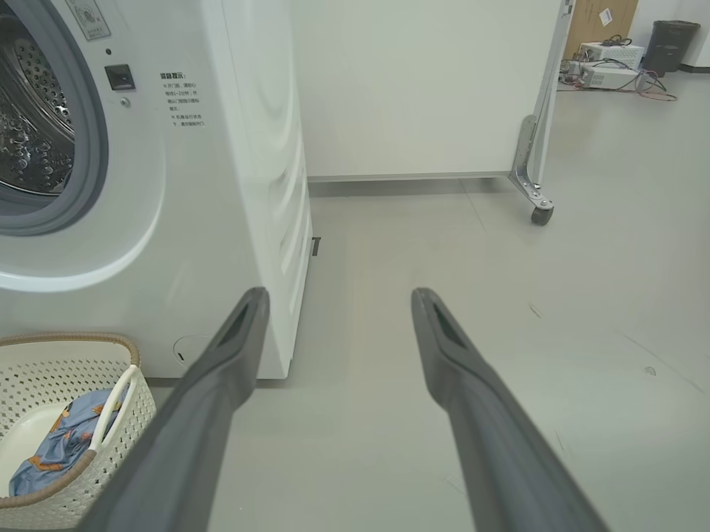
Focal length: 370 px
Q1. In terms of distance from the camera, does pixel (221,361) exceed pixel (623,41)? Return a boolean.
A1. False

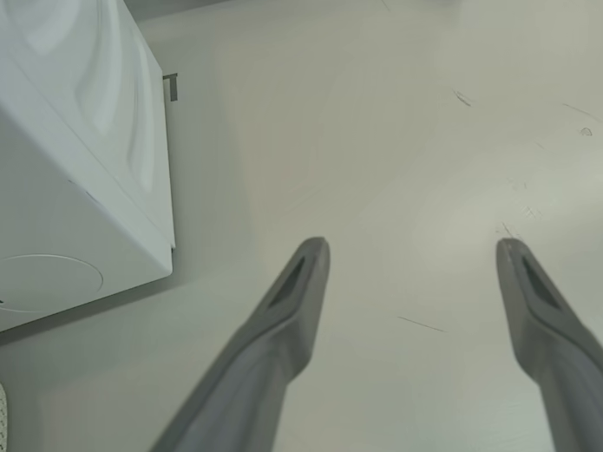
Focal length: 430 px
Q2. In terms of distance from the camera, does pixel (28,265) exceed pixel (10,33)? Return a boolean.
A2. True

